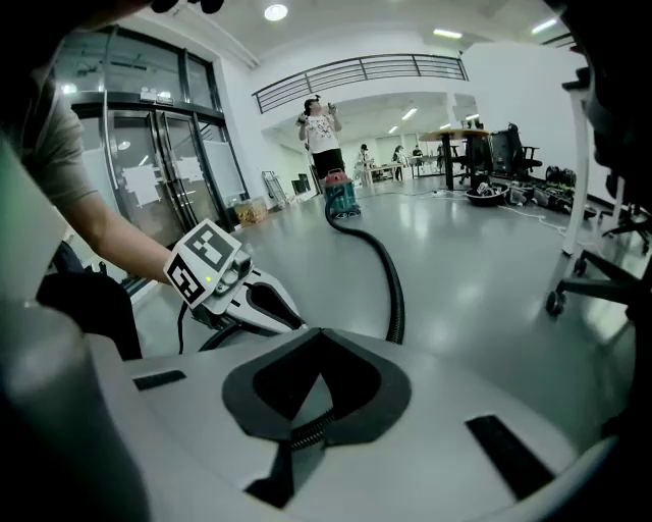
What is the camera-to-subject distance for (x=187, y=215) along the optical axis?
1.913m

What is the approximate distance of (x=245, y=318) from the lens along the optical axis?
17.6 centimetres

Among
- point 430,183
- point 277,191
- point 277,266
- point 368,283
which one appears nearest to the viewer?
point 368,283

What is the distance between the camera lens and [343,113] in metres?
3.737

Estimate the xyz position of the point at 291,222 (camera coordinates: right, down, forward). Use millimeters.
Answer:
(-384, -430, 1983)

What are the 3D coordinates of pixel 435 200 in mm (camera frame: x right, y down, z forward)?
(1193, -575, 1343)

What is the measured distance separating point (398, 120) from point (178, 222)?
7.989m

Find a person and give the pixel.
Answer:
(325, 127)

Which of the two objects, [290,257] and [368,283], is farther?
[290,257]

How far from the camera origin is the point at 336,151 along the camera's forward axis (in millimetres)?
1844

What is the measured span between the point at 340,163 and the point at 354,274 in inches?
73.67

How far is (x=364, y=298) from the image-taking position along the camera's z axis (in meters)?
0.503

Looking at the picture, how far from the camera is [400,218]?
1095mm

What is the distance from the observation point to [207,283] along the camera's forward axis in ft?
0.472

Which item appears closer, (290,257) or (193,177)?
(290,257)

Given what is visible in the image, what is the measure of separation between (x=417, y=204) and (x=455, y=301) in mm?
1300

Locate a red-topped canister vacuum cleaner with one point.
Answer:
(340, 200)

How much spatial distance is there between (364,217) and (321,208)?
1.222 meters

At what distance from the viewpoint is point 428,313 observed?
1.213 ft
